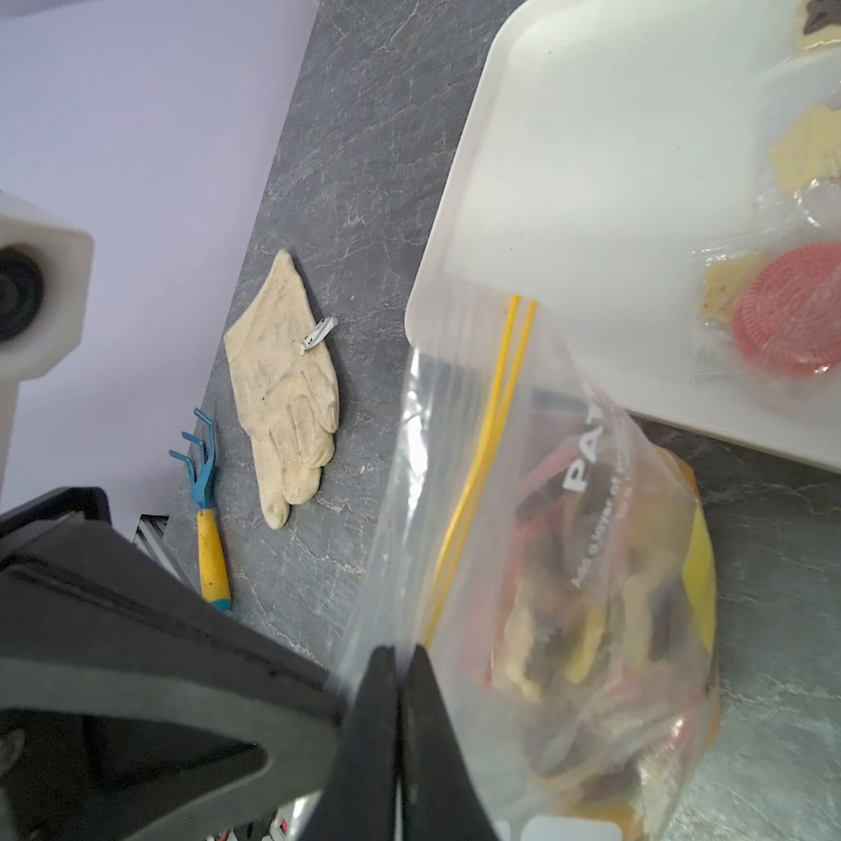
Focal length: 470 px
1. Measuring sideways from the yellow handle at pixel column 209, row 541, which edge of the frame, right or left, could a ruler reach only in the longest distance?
right
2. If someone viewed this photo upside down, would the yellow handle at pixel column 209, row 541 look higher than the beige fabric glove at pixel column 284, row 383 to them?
yes
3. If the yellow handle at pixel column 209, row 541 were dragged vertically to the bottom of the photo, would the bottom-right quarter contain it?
no
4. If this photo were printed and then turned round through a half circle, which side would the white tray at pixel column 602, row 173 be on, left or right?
left
